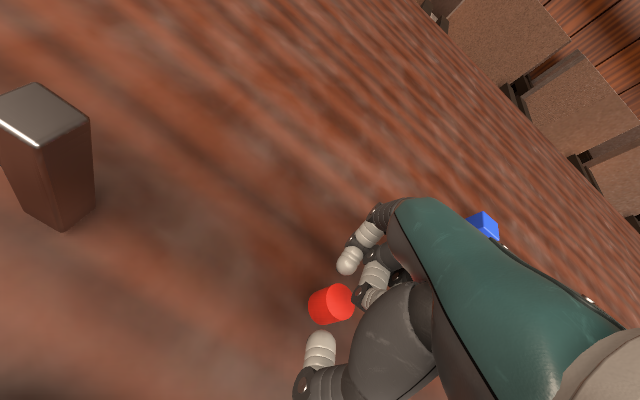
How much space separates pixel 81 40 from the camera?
0.617ft

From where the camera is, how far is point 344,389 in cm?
11.1

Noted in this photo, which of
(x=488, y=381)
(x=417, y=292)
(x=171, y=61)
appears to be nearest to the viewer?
(x=488, y=381)

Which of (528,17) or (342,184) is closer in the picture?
(342,184)

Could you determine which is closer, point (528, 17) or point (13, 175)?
point (13, 175)

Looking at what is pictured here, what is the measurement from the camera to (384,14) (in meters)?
0.566

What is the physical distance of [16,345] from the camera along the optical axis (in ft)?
0.371

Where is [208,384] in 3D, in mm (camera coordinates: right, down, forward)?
(-55, 91, 141)

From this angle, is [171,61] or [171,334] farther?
[171,61]

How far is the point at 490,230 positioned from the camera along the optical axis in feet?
1.067

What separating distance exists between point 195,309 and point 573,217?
0.791 m

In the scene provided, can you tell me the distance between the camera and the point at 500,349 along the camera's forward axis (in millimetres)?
64

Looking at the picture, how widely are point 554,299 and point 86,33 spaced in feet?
0.925

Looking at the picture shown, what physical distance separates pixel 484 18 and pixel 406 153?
4.790ft

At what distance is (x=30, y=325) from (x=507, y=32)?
5.998ft

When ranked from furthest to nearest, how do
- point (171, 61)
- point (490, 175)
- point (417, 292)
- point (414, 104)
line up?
point (490, 175) > point (414, 104) > point (171, 61) > point (417, 292)

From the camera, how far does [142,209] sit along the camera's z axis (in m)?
0.161

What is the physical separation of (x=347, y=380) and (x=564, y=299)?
0.080 m

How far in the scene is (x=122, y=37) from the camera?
0.678 ft

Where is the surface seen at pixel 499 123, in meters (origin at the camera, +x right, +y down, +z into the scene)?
(0.414, -0.177, 0.658)

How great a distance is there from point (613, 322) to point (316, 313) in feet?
0.462

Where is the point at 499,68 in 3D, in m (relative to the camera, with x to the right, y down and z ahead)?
(0.931, -0.682, 1.478)

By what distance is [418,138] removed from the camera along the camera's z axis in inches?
15.49
